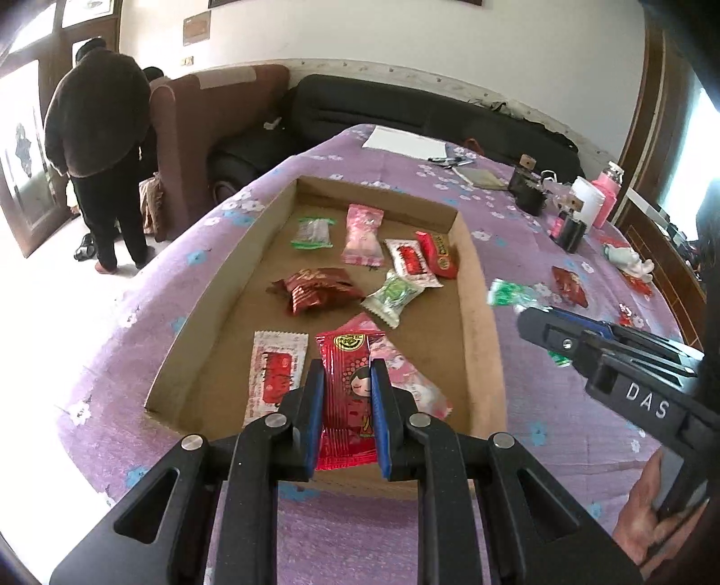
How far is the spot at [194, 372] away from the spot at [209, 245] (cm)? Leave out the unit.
14.0

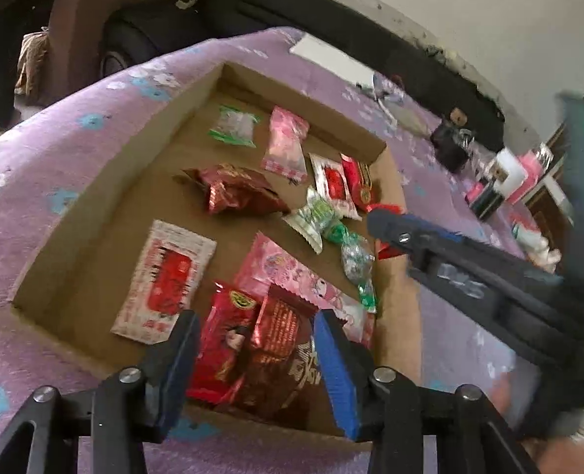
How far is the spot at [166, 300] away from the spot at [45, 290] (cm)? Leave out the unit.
6.1

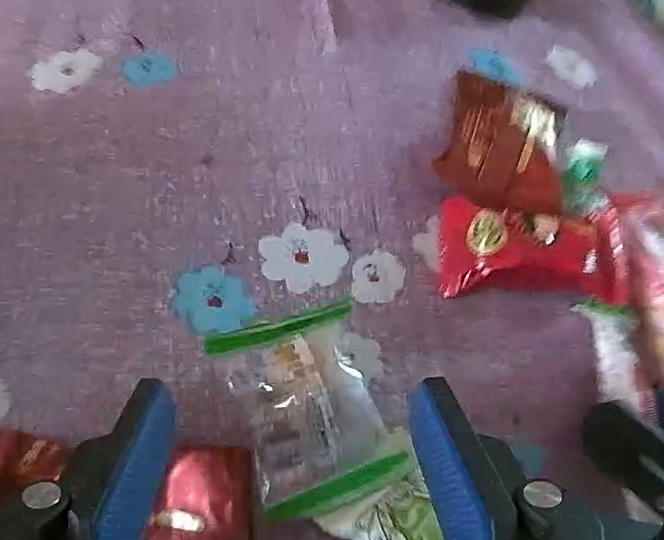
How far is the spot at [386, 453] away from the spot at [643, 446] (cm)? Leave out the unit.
7.2

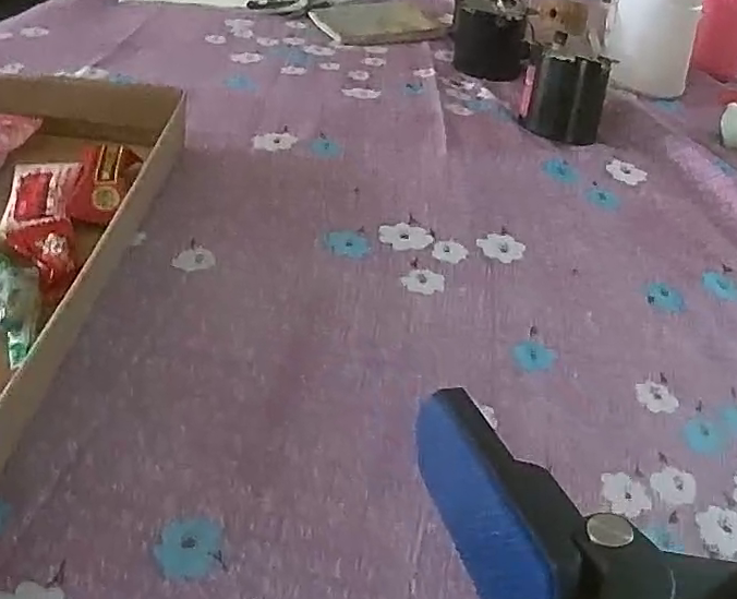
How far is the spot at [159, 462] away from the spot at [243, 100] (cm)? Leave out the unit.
28.7

